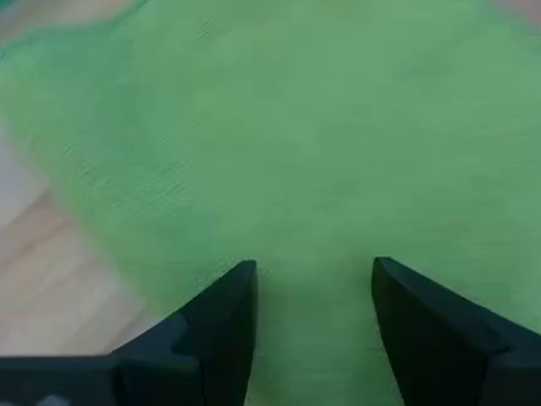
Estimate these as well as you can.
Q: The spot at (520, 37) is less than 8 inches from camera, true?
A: yes
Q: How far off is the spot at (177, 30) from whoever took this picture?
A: approximately 6.0 inches
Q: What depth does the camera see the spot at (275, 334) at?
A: approximately 4.4 inches
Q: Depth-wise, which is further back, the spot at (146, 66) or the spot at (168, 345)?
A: the spot at (146, 66)
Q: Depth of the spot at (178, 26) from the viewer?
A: approximately 6.1 inches
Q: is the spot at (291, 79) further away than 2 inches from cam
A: yes
